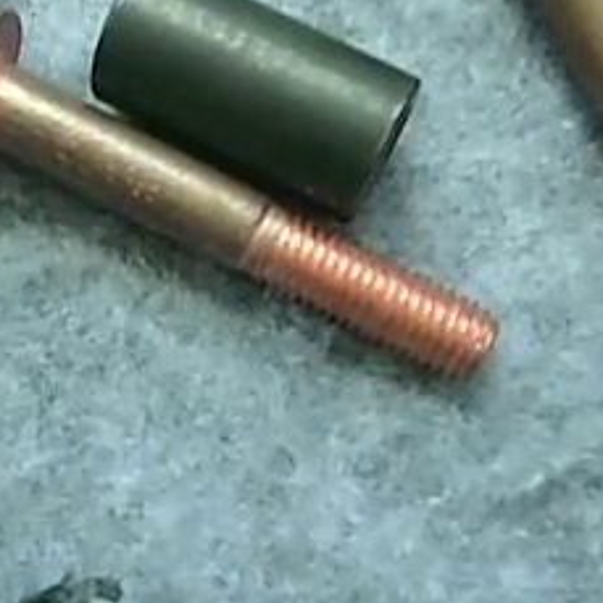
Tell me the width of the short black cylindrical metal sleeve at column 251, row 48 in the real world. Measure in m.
about 0.018 m
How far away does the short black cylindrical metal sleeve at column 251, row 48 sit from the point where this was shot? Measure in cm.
about 13.2 cm
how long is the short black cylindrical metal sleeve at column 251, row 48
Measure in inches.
about 1.4 in
